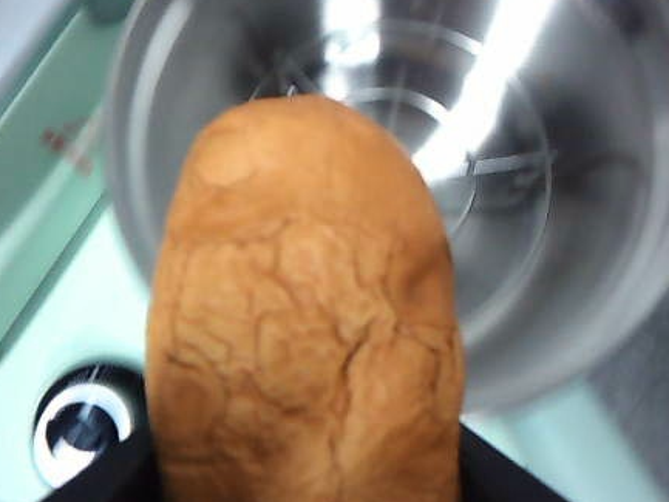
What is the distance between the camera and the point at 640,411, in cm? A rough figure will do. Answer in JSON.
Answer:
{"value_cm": 31}
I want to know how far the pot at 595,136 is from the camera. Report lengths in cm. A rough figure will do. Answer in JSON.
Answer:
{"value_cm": 21}
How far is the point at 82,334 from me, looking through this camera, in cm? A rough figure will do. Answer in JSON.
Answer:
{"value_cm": 26}
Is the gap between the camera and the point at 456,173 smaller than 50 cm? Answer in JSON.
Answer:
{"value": true}
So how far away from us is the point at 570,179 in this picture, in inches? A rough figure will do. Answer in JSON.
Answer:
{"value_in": 9}
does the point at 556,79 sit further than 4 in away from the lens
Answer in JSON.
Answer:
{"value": true}
